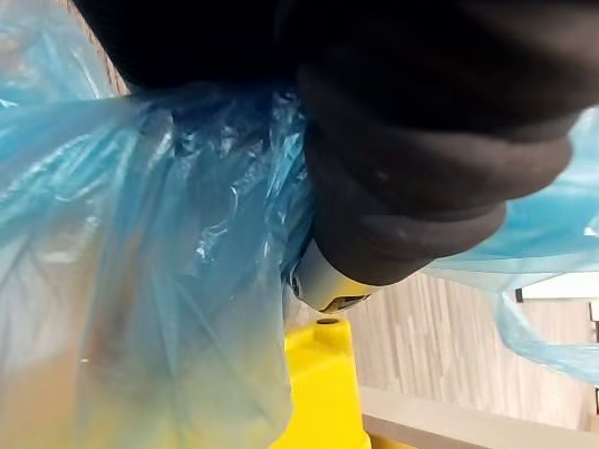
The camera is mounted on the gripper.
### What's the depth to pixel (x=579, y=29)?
approx. 4.1cm

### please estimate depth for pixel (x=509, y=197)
approx. 6.1cm

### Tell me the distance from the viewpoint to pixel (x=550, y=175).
approx. 5.9cm

